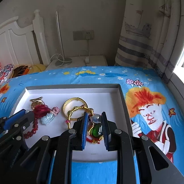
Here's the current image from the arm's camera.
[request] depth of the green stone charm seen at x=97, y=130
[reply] approximately 15.4 centimeters
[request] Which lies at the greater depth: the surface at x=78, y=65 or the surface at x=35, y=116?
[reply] the surface at x=78, y=65
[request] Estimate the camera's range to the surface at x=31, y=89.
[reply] approximately 23.0 centimeters
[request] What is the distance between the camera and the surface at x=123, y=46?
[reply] approximately 45.6 centimeters
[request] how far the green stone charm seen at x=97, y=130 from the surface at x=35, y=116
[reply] approximately 14.7 centimeters
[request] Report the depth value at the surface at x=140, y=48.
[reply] approximately 39.4 centimeters
